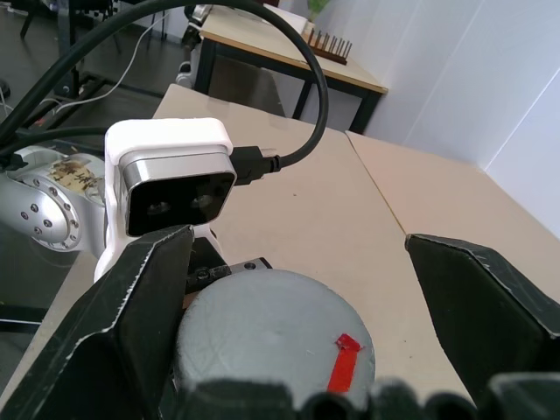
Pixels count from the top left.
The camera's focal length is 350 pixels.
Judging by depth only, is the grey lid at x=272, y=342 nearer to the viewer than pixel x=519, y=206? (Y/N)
Y
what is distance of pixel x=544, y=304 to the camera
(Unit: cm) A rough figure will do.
Around 6 cm.
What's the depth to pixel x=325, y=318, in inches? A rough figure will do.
I'd say 3 in.
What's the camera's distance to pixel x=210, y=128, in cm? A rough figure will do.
14 cm, roughly.
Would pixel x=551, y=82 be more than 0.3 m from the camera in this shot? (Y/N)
Y
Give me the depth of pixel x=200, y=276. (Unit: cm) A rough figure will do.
It's about 16 cm away.
